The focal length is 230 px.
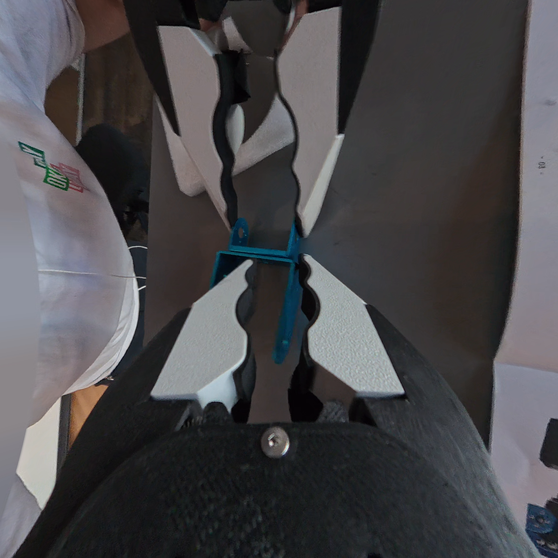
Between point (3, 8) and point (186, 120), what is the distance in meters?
0.259

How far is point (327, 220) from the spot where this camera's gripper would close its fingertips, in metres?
0.045

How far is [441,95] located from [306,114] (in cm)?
10.0

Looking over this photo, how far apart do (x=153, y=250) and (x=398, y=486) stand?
0.225 m

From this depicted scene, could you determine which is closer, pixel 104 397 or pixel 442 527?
pixel 442 527

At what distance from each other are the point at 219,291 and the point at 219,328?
2.3 cm

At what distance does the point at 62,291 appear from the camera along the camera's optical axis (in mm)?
250

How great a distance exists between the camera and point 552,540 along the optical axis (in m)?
0.111

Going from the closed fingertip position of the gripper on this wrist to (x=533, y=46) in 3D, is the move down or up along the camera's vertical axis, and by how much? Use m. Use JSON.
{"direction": "up", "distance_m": 0.114}

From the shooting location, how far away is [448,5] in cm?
14.4

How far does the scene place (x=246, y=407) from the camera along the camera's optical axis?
17.0 centimetres

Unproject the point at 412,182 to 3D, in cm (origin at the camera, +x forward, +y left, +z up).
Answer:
(14.4, -8.2, 5.9)

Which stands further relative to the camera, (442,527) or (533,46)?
(533,46)

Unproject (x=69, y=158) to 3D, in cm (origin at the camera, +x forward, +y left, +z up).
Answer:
(26.5, 23.8, 13.6)

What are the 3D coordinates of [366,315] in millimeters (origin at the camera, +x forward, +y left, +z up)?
(90, -33, -14)

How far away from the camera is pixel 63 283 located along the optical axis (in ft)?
0.823

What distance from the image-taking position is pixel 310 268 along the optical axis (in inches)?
4.66

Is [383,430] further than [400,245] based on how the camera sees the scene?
No

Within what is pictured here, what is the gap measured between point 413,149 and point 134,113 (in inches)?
95.52

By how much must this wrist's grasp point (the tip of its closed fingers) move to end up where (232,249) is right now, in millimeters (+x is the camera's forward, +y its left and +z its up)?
(3, 29, 6)

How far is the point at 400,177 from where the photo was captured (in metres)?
0.146

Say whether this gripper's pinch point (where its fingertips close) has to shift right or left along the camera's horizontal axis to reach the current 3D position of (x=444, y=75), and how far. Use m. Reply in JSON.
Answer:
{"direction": "right", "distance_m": 0.102}

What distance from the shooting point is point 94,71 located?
2.053 m

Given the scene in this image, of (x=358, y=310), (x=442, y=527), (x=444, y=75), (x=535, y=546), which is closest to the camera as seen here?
(x=442, y=527)

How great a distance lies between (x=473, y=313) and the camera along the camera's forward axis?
0.424 ft

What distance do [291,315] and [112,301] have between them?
0.923 feet

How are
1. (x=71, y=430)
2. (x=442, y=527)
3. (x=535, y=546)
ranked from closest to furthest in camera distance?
(x=442, y=527) → (x=535, y=546) → (x=71, y=430)
